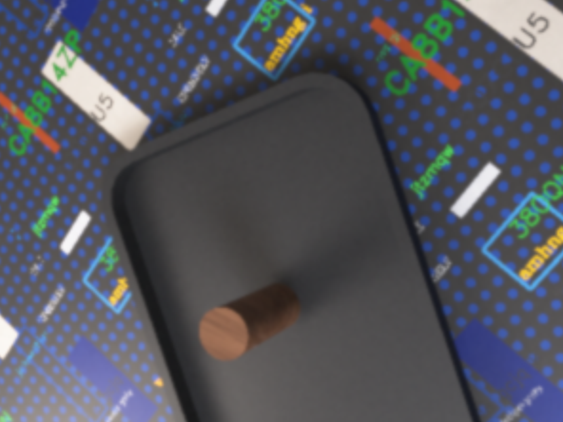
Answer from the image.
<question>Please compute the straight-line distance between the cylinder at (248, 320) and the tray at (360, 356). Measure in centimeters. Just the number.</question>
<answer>8.1</answer>
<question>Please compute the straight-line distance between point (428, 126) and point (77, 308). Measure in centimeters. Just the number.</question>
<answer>24.8</answer>
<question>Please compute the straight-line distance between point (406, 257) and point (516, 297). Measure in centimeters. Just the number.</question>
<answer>5.9</answer>
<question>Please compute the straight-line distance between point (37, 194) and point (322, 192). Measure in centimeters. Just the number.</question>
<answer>19.2</answer>
